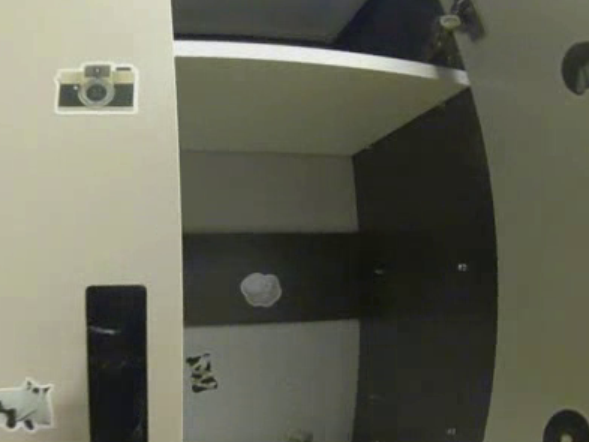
Along the optical axis, pixel <207, 197> lies beyond pixel <158, 435> by 33.5 centimetres.
Along the optical axis, pixel <411, 84> lies beyond pixel <56, 381> by 16.4 centimetres.
Along the optical axis, pixel <378, 309> lies beyond the shelves near <313, 89> by 16.0 centimetres.
As far as I can tell, pixel <360, 408> is 58.4 centimetres from the camera.
Relative to the camera, pixel <237, 197> sits at a depth of 58.7 centimetres.
The vector from pixel <207, 197> to the shelves near <313, 89> has a length of 23.1 centimetres.
Between pixel <360, 408> and pixel <378, 309>, the distance is 15.4 centimetres.
